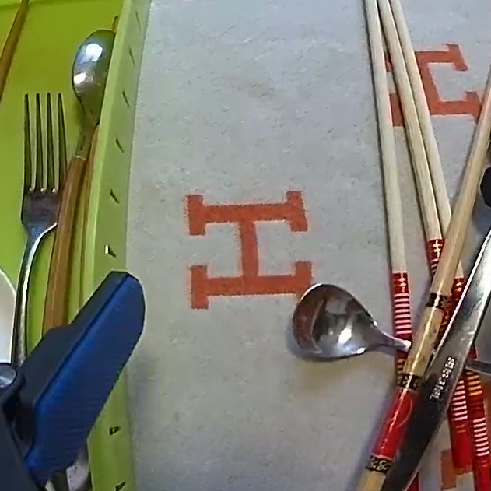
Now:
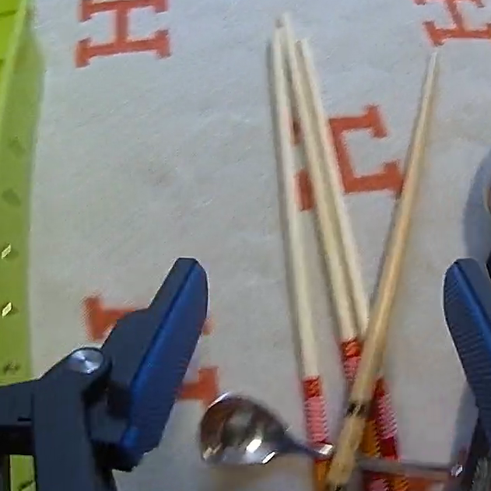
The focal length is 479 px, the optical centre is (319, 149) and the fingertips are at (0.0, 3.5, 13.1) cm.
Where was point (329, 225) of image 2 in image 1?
[418, 140]
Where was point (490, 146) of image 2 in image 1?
out of view
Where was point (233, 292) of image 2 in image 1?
[329, 194]
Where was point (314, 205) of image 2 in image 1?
[405, 122]
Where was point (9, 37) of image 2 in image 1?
out of view
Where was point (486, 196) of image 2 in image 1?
out of view
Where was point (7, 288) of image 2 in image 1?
[117, 177]
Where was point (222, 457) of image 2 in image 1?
[315, 346]
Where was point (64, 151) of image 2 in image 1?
[170, 67]
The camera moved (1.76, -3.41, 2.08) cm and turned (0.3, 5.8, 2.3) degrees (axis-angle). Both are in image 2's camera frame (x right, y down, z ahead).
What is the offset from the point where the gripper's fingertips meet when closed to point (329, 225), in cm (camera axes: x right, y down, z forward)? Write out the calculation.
Same point in image 1: (418, 140)
Lens distortion: small
Corrected for the turn = (418, 140) rotated by (-0.3, -5.8, -2.3) degrees = (368, 140)
Parallax in y = 140 - 225 = -85 px
Pixels from centre = 140 - 149 = -9 px
Depth = (focal length · move down - pixels from centre · move ahead) / parallax = (479 · (-3.41) - (-9) · 2.08) / (-85) = (-1633.39 - (-18.72)) / (-85) = -1614.67 / (-85) = 19.0 cm
Right of the camera = (x - centre x) · depth / focal length = (329 - 319) · 19.0 / 479 = 0.4 cm
Down from the camera = (y - centre y) · depth / focal length = (225 - 149) · 19.0 / 479 = 3.0 cm
Offset = (right, down, depth) - fingertips = (0.4, 3.0, 19.0) - (0.0, 3.5, 13.1) = (0.4, -0.5, 5.9) cm
Between the fingers? no
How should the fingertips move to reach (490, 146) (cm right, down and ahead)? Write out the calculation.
Same point in image 1: out of view, so can't triangulate
Estimated depth ≈ 21.6 cm
Right of the camera ≈ 8.1 cm
Down from the camera ≈ -0.1 cm
Offset = (right, down, depth) - fingertips = (8.1, -0.1, 21.6) - (0.0, 3.5, 13.1) = (8.1, -3.6, 8.5) cm
Between the fingers? no
